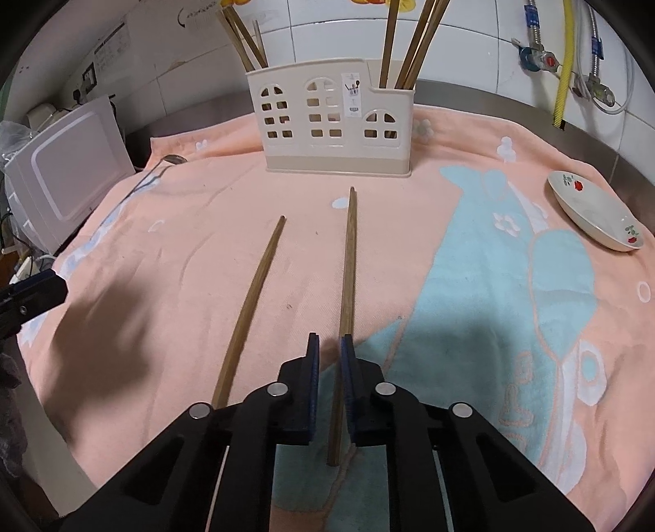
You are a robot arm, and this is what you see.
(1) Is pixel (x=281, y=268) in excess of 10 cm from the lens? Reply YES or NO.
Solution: YES.
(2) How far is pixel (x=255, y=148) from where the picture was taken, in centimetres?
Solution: I'd say 37.7 cm.
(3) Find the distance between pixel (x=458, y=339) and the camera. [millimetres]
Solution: 133 mm.
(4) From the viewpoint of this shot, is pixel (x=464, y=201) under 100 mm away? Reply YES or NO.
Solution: NO.
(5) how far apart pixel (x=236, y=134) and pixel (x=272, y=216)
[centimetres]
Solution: 26.5 cm or so.
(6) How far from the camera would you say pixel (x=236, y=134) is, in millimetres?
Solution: I'd estimate 376 mm.
